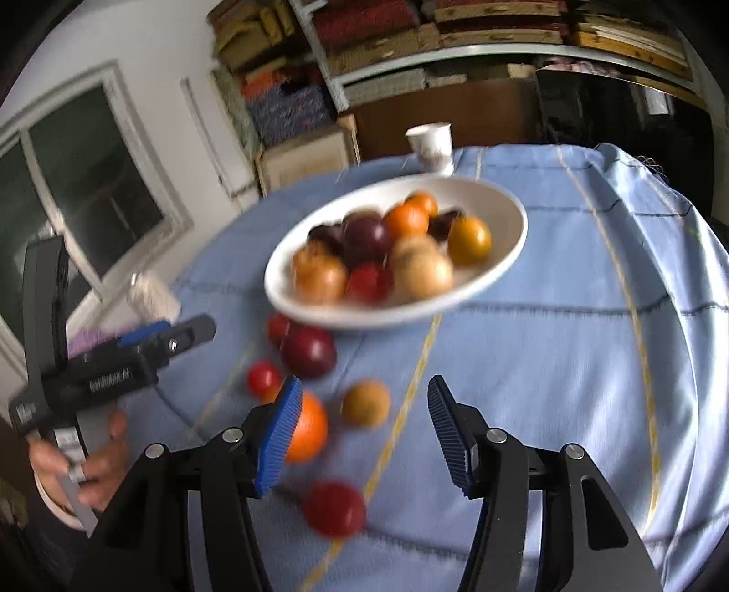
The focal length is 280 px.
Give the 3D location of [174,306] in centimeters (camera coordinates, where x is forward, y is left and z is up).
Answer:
(35.3, 29.1, 0.7)

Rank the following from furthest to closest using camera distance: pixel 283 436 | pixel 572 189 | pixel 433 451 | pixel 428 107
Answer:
pixel 428 107 → pixel 572 189 → pixel 433 451 → pixel 283 436

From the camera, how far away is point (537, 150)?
39.0 centimetres

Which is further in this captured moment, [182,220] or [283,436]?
[182,220]

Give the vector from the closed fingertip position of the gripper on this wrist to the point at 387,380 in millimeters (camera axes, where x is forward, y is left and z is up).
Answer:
(50, -13, -9)

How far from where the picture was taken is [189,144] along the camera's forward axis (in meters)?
1.075

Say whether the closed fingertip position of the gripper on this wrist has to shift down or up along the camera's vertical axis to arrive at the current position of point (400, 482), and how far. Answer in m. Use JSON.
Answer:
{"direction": "down", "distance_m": 0.055}

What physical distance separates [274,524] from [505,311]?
20.9cm

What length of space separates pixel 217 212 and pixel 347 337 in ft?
4.869

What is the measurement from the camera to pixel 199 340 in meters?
0.158

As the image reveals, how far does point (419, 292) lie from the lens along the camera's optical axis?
6.97 inches

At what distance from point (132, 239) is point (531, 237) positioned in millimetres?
1562

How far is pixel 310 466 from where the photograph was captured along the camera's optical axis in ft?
0.489

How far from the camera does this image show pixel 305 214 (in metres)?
0.467

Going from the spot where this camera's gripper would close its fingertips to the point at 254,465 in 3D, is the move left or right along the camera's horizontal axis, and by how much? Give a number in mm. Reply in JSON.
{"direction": "left", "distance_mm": 33}

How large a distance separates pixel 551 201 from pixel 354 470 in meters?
0.349

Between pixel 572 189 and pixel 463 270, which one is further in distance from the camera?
pixel 572 189

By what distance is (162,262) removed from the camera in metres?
1.092

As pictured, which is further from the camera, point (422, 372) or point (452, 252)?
point (452, 252)

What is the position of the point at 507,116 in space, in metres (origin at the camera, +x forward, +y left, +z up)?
(0.856, -0.589, 0.811)

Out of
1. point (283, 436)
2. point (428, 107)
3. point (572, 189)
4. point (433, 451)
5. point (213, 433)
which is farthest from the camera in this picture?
point (428, 107)

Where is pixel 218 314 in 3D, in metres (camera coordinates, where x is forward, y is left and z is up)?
(0.317, 0.186, -0.005)

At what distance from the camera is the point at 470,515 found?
0.103m

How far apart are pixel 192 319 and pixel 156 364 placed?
0.158 ft

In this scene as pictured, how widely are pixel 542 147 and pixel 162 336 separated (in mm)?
620

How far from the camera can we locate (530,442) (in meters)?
0.119

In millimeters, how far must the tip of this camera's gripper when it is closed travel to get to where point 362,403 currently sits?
24
